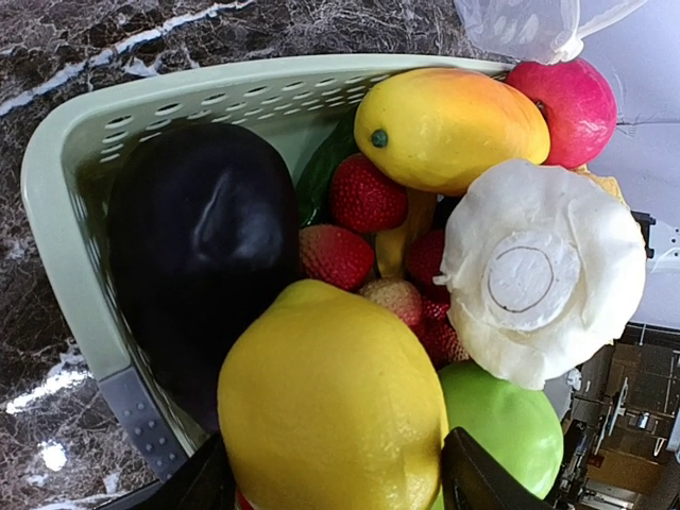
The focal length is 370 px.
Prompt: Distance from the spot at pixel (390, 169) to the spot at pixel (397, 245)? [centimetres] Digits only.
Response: 5.2

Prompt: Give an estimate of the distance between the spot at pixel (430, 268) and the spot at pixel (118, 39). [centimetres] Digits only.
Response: 18.5

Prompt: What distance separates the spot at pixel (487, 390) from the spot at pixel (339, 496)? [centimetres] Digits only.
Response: 6.9

